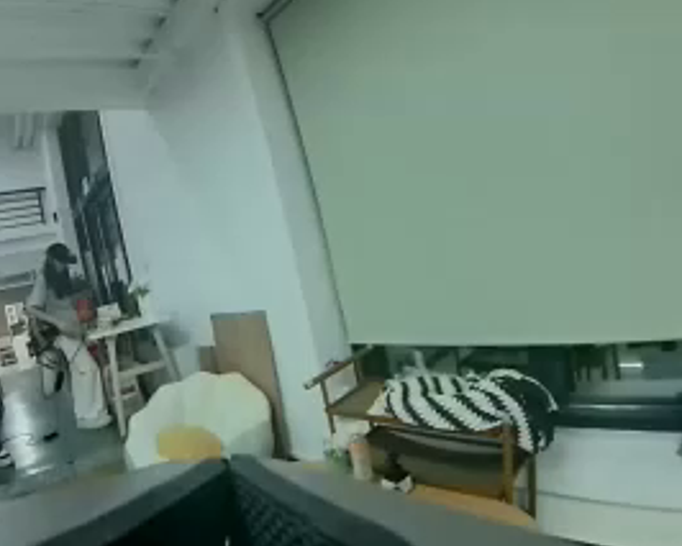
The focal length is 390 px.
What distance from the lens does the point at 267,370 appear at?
7.327ft

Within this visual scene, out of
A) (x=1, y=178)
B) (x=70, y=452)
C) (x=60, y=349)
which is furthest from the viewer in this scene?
(x=1, y=178)

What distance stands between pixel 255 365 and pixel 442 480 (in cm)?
137.9

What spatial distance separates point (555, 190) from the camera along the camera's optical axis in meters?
1.321

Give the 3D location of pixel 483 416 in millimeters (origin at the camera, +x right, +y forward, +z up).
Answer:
(419, 1103, -404)

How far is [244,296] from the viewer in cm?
227.8

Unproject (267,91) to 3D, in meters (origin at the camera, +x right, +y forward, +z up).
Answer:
(-0.352, 1.931, 0.968)

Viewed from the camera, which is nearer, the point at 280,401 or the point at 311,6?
the point at 311,6

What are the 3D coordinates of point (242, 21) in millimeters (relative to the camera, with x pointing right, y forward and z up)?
(-478, 1883, 1394)

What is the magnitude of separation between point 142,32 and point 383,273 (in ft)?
7.234

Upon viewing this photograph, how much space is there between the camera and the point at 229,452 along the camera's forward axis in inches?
78.92

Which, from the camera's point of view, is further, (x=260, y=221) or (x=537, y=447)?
(x=260, y=221)

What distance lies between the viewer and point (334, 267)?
206.0 centimetres

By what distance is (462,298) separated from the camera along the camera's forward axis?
163.3 cm

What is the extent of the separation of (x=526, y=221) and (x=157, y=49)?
7.897 feet

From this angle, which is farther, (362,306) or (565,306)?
(362,306)

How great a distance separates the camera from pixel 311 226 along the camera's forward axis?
2.012m

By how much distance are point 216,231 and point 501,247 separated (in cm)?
163.2

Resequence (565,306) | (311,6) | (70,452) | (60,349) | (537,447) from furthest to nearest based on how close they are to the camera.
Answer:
(60,349) > (70,452) > (311,6) > (565,306) > (537,447)

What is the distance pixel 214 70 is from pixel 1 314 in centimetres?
617.9

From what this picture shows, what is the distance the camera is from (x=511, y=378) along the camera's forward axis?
1221 millimetres

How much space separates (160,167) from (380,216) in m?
1.878

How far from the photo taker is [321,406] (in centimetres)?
199.1
